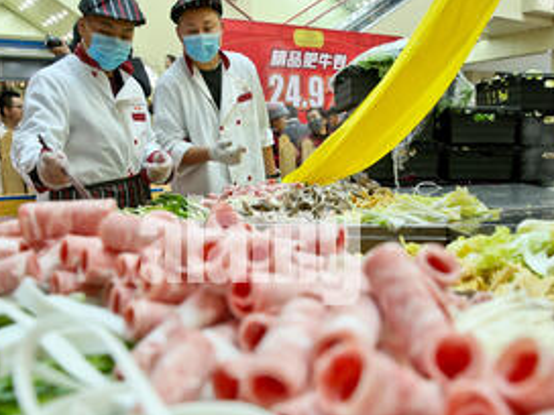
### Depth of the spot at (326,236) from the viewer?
1.71 m

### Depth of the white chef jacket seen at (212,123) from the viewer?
3.59 m

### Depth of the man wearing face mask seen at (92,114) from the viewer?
3.03 m

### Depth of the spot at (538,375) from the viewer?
1.24 m

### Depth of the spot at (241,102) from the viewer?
3.64 m

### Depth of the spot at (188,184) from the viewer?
3.61 m

